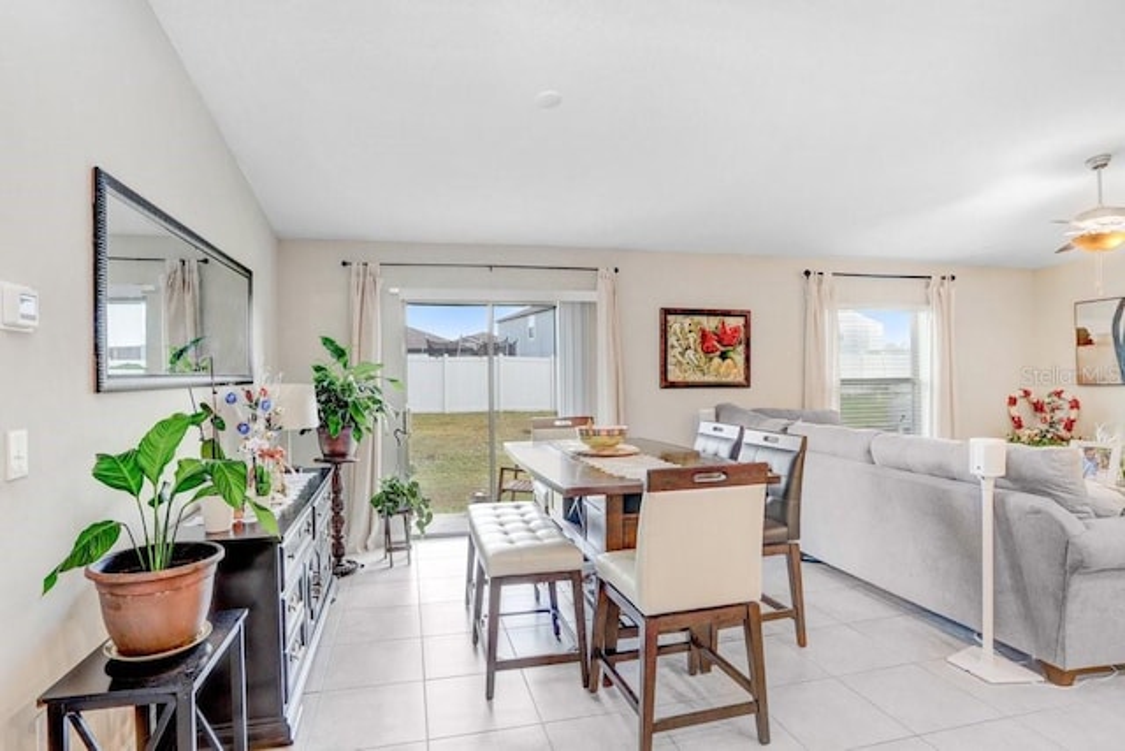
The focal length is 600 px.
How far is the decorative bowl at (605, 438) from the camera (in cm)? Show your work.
Edge pixels: (579, 437), (626, 437)
Physical span: about 23.9 cm
Span in pixels = 626 - 579 = 47 px
Distance = focal length * physical span / span in pixels = 600 * 23.9 / 47 = 305.1 cm
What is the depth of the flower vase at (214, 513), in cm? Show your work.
Edge pixels: (216, 496), (216, 534)
Physical span: about 13.4 cm
Span in pixels = 534 - 496 = 38 px
Distance = focal length * physical span / span in pixels = 600 * 13.4 / 38 = 211.6 cm
